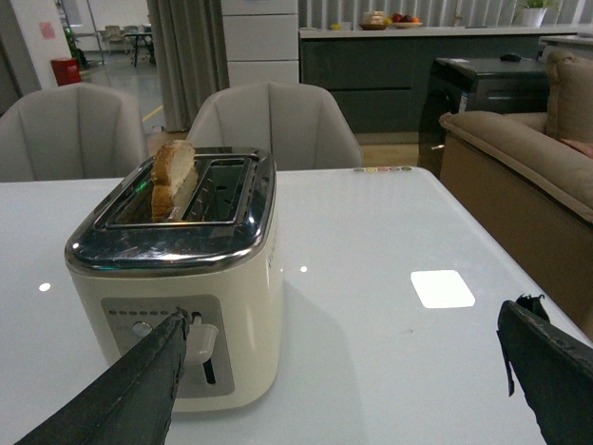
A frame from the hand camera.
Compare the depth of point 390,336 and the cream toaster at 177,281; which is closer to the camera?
cream toaster at 177,281
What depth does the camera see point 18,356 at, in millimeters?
424
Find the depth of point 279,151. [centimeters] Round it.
106
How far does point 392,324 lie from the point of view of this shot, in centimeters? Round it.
46
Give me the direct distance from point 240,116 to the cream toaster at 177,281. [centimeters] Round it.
85
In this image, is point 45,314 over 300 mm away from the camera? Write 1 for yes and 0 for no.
1
